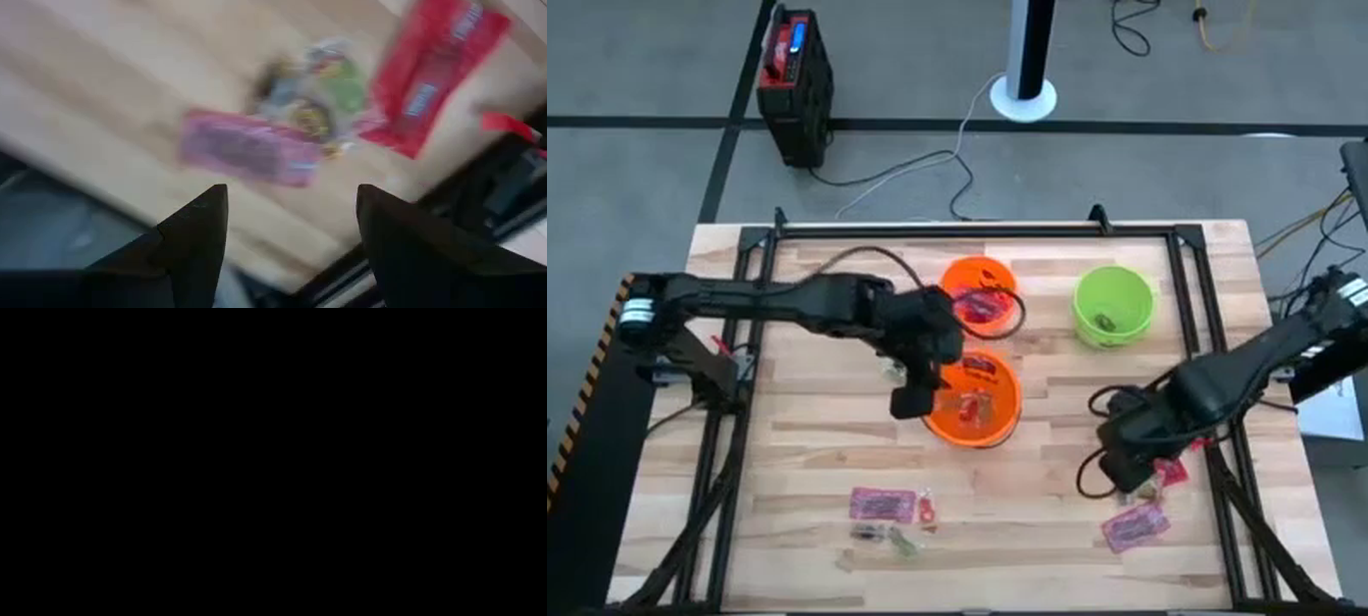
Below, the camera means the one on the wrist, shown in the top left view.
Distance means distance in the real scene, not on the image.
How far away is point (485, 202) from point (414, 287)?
0.21m

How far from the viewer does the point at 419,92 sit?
228 millimetres

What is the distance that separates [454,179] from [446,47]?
4.32 inches

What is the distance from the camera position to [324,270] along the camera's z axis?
0.34 m

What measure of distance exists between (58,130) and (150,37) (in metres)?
0.12

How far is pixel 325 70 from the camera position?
22.8 cm

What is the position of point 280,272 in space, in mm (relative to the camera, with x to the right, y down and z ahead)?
(8, 126, 354)

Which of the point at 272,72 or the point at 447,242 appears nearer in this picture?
the point at 447,242

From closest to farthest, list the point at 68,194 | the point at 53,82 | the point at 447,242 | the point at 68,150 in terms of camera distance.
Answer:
the point at 447,242 → the point at 53,82 → the point at 68,150 → the point at 68,194

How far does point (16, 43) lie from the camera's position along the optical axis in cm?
23.7

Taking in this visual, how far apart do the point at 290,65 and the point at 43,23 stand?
17.6cm

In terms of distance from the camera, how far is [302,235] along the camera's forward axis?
0.32 metres

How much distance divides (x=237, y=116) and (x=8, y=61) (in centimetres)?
17.9

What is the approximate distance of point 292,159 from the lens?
0.890 feet

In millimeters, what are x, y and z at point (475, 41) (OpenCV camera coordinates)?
(128, -71, 209)

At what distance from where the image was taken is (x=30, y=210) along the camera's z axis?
1.035 ft

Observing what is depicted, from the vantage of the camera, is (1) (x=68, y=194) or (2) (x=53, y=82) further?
(1) (x=68, y=194)

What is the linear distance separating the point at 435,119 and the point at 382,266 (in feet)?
0.59

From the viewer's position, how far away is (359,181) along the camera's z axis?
0.910 feet

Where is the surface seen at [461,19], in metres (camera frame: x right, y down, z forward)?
(0.116, -0.083, 0.202)

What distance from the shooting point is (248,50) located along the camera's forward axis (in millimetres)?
225

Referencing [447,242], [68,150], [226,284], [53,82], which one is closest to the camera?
[447,242]

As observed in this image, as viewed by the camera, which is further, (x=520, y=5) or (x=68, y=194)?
(x=68, y=194)
